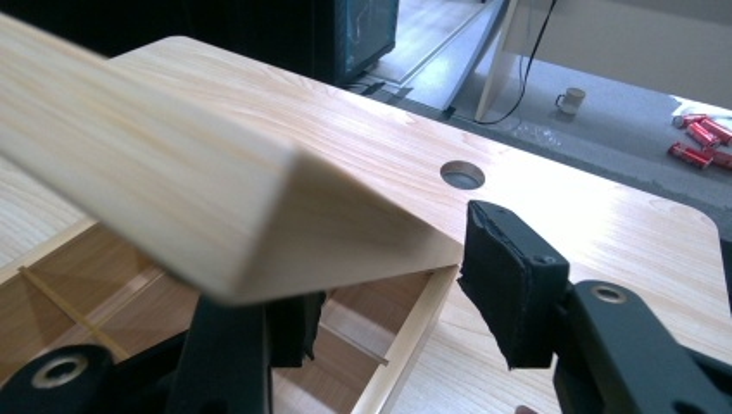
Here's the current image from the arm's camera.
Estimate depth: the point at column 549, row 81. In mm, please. 2005 mm, roughly.
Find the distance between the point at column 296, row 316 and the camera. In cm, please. About 7.3 cm.
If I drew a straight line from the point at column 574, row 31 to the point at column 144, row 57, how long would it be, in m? That's roughly 1.337 m.
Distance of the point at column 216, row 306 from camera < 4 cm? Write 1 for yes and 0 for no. 0
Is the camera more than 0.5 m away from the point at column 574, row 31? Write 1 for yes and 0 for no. 1
